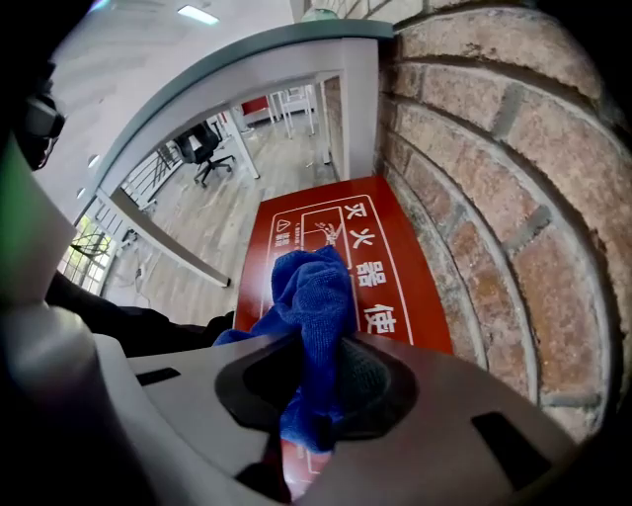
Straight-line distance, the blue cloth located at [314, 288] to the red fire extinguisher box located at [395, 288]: 69 mm.
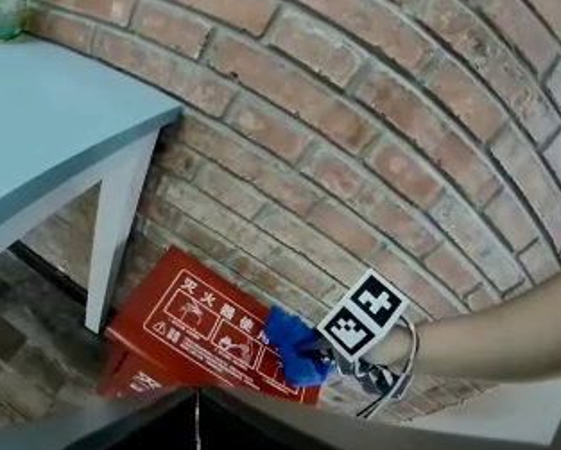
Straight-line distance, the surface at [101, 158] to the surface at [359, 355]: 367 mm.
